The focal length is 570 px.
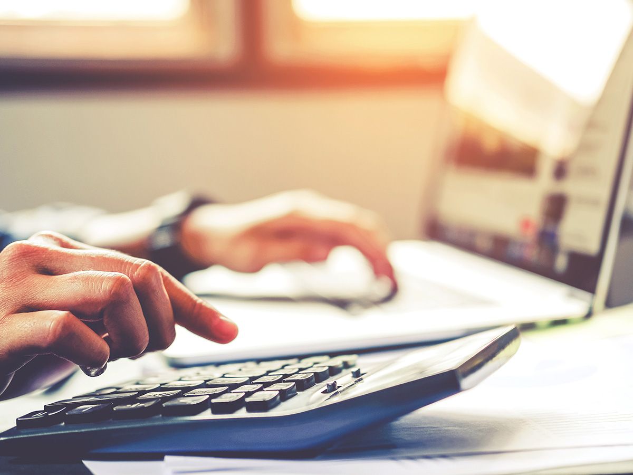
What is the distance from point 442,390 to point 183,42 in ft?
4.01

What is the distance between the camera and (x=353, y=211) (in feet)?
2.79

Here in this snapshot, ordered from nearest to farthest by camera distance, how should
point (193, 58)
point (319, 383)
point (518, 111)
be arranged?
1. point (319, 383)
2. point (518, 111)
3. point (193, 58)

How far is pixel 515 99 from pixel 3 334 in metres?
0.66

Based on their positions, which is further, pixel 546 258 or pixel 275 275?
pixel 275 275

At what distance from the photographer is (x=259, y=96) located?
1.29 m

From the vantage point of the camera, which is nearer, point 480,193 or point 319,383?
point 319,383

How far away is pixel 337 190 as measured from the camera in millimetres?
1348

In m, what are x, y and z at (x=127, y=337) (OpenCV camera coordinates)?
(-0.12, 0.06, 0.36)

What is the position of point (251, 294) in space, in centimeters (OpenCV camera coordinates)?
(-8, 7, 73)

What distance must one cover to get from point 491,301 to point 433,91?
855 millimetres

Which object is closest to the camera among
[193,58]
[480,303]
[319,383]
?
[319,383]

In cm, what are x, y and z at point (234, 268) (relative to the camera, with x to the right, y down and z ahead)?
(-12, 5, 85)

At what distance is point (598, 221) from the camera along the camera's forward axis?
529mm

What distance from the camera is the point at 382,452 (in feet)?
0.95

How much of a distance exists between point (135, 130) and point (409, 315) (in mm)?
918

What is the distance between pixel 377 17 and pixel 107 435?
1.28 m

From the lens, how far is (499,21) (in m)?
0.84

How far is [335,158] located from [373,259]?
622 millimetres

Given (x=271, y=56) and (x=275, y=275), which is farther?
(x=271, y=56)

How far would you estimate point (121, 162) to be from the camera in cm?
127

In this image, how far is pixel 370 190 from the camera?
1.36 m

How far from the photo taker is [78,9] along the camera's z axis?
4.37 ft
